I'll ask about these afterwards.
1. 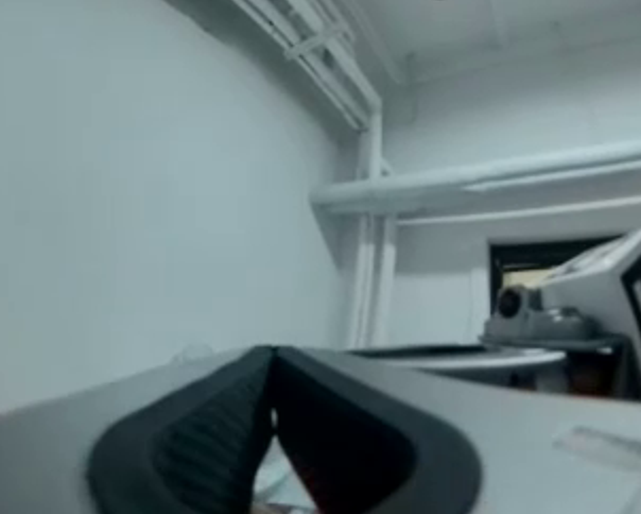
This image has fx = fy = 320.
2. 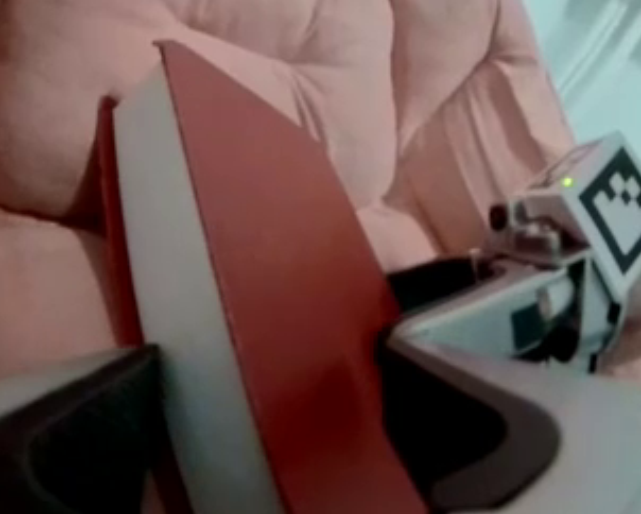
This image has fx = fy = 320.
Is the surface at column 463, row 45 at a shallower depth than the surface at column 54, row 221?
No
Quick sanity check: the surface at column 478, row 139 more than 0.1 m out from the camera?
Yes
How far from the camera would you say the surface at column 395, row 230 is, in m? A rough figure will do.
0.3 m
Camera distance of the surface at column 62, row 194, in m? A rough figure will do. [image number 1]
0.9 m
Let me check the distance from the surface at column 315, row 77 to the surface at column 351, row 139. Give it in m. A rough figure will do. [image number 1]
0.8 m
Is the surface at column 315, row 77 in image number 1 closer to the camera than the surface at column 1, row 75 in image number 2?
No
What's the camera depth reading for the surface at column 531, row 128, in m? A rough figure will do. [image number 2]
0.3 m
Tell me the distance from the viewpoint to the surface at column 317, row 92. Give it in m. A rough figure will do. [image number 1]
2.4 m
